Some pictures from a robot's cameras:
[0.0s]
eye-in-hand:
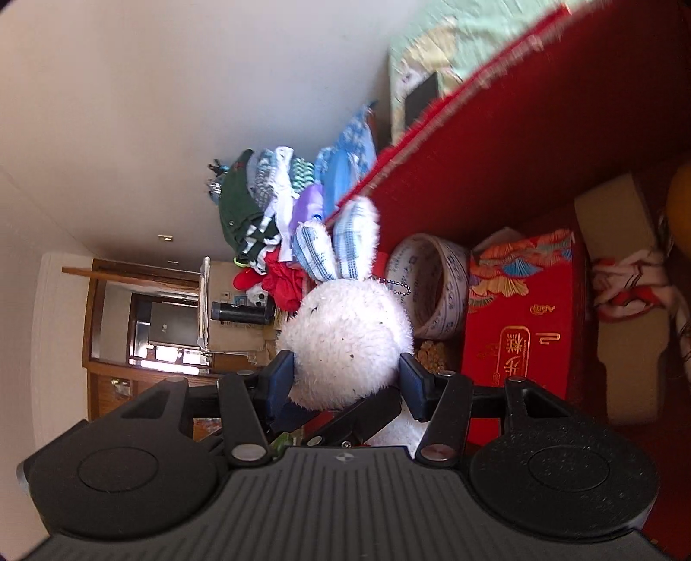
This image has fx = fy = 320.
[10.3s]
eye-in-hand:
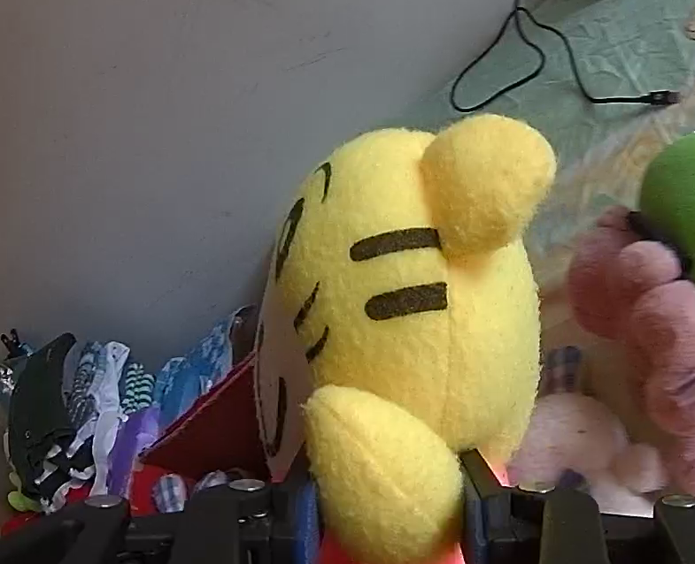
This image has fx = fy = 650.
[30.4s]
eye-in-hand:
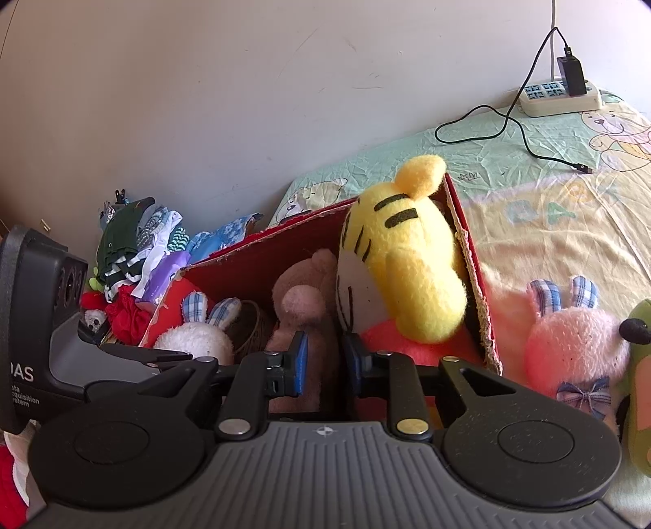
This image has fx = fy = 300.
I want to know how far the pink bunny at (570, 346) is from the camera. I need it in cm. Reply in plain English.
Close to 12.5 centimetres.
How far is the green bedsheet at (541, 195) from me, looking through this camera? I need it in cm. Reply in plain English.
Maybe 28.9 centimetres.
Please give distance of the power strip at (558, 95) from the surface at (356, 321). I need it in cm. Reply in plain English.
They're about 53.6 centimetres apart.
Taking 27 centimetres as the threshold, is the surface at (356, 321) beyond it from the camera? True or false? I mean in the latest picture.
false
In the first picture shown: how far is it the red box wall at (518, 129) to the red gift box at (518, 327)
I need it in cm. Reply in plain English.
That's roughly 10.8 centimetres.
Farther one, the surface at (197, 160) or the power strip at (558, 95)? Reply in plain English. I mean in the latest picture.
That would be the surface at (197, 160).
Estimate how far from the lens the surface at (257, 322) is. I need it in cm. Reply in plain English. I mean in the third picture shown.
29.2 centimetres or so.
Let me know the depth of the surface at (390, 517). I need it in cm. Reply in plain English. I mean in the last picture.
That's 3.1 centimetres.
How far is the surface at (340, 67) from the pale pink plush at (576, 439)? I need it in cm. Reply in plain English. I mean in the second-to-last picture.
Around 56.5 centimetres, point to point.
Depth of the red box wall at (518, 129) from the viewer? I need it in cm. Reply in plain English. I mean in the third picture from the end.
The red box wall at (518, 129) sits about 11.8 centimetres away.
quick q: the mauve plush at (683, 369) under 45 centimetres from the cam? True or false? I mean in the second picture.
true
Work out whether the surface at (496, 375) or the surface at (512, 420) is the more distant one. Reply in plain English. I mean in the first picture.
The surface at (496, 375) is the farther one.
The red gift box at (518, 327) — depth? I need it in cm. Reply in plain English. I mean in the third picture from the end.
I'd say 16.5 centimetres.
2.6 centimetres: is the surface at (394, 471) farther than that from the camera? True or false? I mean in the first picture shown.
true
